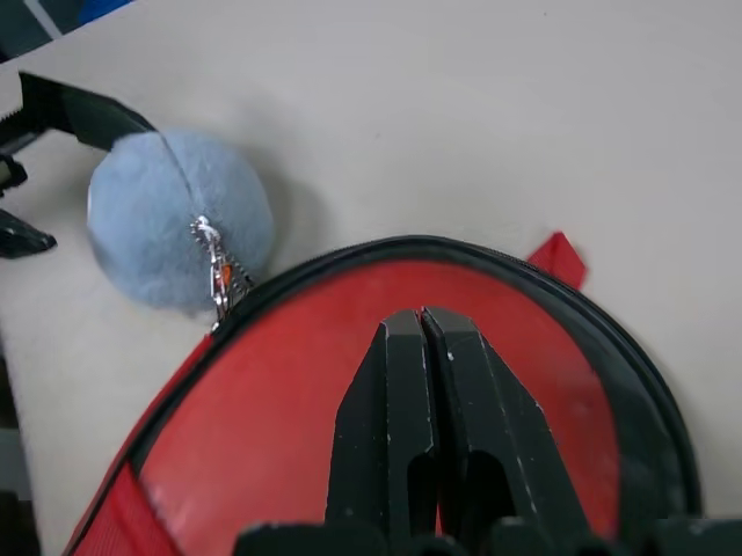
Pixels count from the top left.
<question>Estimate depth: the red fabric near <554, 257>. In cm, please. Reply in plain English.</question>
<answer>The distance between the lens and the red fabric near <554, 257> is 19.1 cm.</answer>
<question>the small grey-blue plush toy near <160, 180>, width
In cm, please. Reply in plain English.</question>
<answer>The small grey-blue plush toy near <160, 180> is roughly 7.6 cm across.</answer>
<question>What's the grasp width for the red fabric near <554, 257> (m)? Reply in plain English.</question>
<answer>The red fabric near <554, 257> is roughly 0.021 m across.</answer>
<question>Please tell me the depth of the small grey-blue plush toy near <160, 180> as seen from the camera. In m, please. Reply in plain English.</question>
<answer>In camera coordinates, the small grey-blue plush toy near <160, 180> has a depth of 0.184 m.</answer>
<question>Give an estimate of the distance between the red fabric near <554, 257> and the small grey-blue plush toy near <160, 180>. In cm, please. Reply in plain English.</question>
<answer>A straight line from the red fabric near <554, 257> to the small grey-blue plush toy near <160, 180> would be 16.5 cm long.</answer>
